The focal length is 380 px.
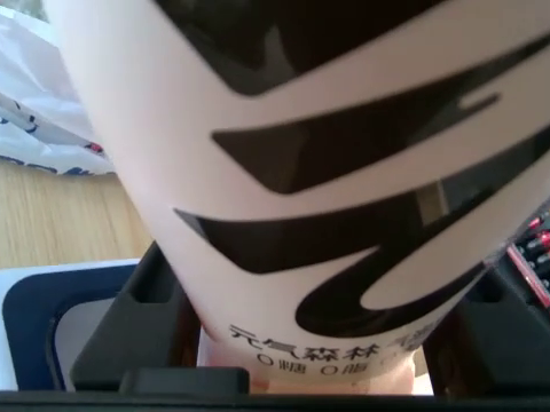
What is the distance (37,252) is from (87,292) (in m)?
0.08

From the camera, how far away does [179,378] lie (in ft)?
0.21

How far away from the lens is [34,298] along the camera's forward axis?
0.11m

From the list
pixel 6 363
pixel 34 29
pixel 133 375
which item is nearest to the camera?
pixel 133 375

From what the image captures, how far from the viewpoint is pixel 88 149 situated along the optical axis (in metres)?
0.23

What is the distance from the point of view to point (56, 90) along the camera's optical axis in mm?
201

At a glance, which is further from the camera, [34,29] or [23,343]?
[34,29]

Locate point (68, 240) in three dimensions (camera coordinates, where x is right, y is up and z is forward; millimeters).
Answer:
(-112, -19, 203)

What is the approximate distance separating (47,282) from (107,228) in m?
0.12

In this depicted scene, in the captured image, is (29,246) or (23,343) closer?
(23,343)

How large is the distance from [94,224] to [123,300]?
0.16m

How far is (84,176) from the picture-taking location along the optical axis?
0.23 meters

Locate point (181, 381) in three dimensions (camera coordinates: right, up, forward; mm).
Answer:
(-16, -30, 63)

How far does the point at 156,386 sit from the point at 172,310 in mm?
18

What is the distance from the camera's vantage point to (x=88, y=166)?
0.23 meters

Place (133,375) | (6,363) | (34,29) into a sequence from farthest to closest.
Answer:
(34,29) → (6,363) → (133,375)

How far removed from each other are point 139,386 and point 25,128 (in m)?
0.19

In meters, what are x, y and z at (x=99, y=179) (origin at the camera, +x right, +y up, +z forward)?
(-0.115, 0.017, 0.245)

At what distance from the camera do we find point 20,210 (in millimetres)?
190

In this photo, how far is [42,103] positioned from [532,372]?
233mm

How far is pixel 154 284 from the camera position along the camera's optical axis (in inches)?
3.43

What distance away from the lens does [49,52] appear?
188 mm

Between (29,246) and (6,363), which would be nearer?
(6,363)
